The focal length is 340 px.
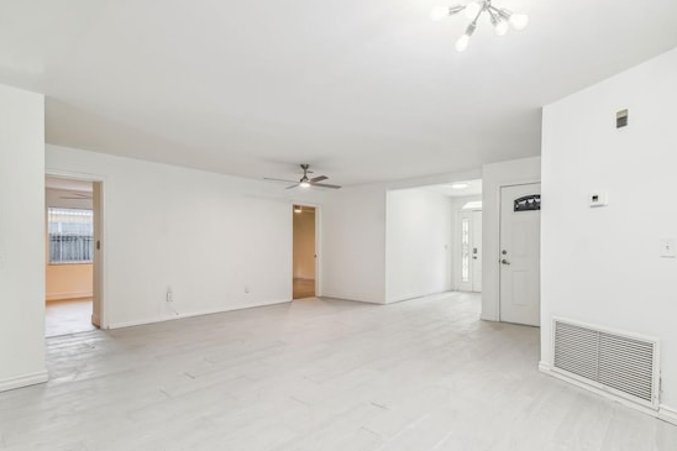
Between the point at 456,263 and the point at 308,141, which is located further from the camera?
the point at 456,263

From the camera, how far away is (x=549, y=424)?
2.23m

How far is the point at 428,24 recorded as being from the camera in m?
2.01

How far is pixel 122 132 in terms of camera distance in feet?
13.3

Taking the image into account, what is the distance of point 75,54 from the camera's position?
96.2 inches

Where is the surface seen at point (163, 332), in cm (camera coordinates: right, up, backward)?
(-238, -147, -468)

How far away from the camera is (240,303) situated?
21.3 ft

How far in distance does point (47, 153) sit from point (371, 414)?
5136mm

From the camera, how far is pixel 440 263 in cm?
845

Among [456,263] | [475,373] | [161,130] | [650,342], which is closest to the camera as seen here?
[650,342]

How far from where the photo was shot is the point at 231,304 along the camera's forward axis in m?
6.35

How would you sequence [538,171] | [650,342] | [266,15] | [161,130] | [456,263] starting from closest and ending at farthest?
1. [266,15]
2. [650,342]
3. [161,130]
4. [538,171]
5. [456,263]

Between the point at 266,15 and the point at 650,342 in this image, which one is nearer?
the point at 266,15

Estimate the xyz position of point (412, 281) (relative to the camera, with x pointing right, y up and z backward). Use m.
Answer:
(1.64, -1.25, -7.59)

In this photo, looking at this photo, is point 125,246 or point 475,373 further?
point 125,246

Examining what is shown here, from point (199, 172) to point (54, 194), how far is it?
164 inches

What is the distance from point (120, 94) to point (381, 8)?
239 cm

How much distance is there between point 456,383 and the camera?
2933 millimetres

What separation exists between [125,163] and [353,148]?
3.44m

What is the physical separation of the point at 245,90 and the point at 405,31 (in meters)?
1.46

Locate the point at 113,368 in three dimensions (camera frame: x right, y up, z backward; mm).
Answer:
(-2196, -1402, -3335)

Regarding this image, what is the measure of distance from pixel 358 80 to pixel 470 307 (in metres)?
5.27

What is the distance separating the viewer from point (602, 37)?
2.16 m
